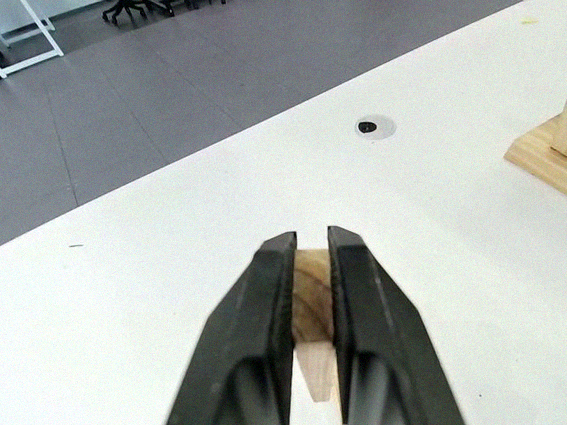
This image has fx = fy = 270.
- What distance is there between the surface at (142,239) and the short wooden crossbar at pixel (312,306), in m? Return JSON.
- {"estimate_m": 0.323}
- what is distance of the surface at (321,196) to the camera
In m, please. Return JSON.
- {"estimate_m": 0.347}
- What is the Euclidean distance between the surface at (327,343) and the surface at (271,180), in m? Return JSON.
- {"estimate_m": 0.318}
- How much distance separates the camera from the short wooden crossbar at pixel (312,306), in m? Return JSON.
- {"estimate_m": 0.079}
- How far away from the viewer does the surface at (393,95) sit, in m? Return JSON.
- {"estimate_m": 0.468}
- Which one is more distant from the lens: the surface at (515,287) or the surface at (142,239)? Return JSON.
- {"estimate": "surface at (142,239)"}
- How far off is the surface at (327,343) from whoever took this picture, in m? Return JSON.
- {"estimate_m": 0.075}
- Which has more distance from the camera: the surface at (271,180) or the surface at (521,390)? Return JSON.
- {"estimate": "surface at (271,180)"}
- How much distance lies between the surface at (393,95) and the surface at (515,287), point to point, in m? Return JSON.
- {"estimate_m": 0.361}
